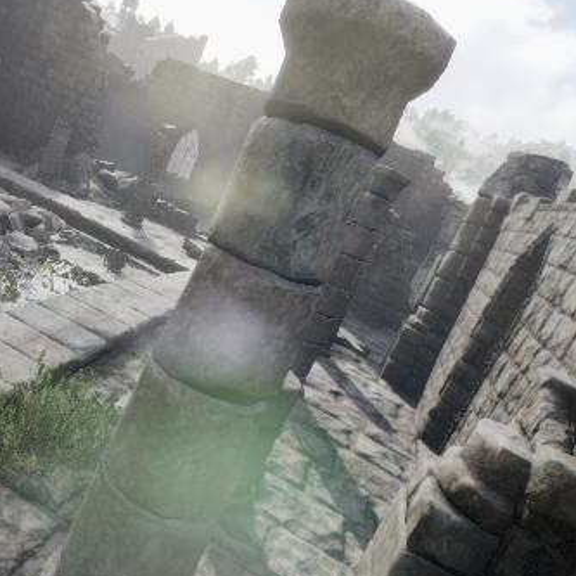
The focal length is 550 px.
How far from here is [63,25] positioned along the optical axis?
769 inches

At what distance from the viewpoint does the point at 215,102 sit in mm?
28488

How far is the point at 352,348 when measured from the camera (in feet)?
43.8

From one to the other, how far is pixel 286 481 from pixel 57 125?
571 inches

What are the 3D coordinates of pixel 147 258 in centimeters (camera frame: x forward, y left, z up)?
(1367, 359, 78)

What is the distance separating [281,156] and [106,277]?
10655 mm

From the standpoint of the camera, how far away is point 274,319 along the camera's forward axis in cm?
199

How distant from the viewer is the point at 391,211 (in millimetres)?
18473

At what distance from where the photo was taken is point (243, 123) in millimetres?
28423

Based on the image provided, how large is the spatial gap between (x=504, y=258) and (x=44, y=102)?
1758 cm

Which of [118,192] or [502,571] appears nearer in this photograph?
[502,571]

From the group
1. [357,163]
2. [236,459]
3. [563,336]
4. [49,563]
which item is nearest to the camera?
[357,163]

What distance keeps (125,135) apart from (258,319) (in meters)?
30.3

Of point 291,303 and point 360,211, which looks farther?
point 360,211

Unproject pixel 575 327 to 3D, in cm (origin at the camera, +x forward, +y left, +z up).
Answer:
(600, -283, -37)

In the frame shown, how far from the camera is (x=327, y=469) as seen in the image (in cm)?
767

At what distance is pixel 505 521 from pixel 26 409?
447cm

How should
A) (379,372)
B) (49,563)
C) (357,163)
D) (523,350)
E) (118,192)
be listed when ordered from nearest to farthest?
(357,163)
(49,563)
(523,350)
(379,372)
(118,192)

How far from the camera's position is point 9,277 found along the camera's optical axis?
9.03m

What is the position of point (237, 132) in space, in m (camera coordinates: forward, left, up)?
(28.51, 2.73, 8.26)

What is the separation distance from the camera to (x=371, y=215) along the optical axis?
8.69m

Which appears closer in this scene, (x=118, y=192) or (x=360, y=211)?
(x=360, y=211)

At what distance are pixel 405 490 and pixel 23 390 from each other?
3.84m
